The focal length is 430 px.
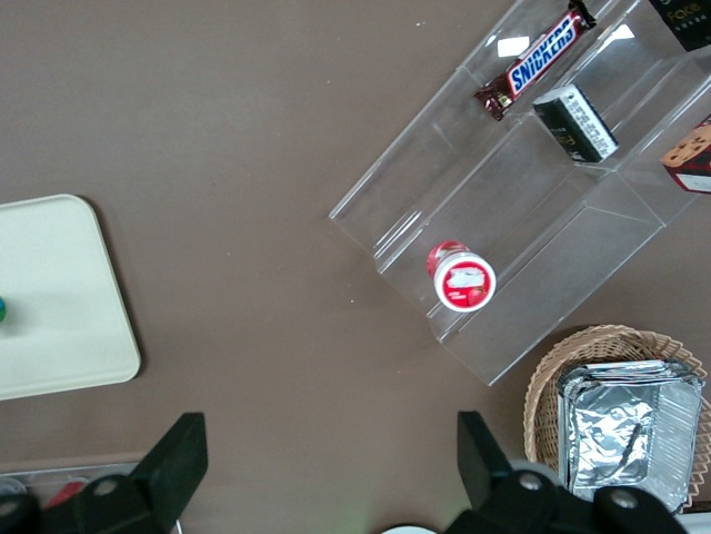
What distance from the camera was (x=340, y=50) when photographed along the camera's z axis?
50.2 cm

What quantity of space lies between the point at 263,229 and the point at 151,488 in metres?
0.469

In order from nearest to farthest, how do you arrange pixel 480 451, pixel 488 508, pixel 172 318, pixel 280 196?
pixel 488 508, pixel 480 451, pixel 280 196, pixel 172 318

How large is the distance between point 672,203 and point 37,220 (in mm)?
732

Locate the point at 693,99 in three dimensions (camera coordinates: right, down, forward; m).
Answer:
(0.293, -0.148, 0.373)

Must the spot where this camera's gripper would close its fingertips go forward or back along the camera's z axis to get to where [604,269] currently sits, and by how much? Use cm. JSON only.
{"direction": "forward", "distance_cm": 26.0}

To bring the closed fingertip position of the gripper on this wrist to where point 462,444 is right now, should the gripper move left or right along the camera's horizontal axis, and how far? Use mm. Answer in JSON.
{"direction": "right", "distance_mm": 41}

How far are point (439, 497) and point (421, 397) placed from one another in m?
0.175

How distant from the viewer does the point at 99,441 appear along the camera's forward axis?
2.086 feet

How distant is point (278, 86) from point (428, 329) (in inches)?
14.41

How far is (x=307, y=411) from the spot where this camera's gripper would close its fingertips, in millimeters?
494

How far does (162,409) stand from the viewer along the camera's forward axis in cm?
62.2

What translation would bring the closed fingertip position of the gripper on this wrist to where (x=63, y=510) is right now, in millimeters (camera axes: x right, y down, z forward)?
(-58, 2, -59)

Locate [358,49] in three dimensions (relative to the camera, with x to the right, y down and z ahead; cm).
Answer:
(-0.3, -25.7, 50.2)

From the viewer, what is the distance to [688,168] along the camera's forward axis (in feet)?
1.162

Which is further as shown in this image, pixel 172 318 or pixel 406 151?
pixel 172 318

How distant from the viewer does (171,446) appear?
11.5cm

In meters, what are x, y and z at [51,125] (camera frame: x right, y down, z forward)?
(-0.384, -0.177, 0.527)

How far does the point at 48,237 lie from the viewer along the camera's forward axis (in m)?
0.559

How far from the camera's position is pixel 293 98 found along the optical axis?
0.516m

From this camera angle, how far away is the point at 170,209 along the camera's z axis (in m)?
0.551

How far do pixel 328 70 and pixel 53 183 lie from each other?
1.241 ft

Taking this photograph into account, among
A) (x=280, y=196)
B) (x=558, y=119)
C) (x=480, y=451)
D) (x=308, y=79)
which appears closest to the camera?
(x=480, y=451)

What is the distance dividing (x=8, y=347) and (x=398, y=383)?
0.553m

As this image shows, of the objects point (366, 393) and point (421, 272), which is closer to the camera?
point (421, 272)

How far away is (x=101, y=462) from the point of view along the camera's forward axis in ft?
2.115

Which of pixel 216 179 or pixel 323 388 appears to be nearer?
pixel 216 179
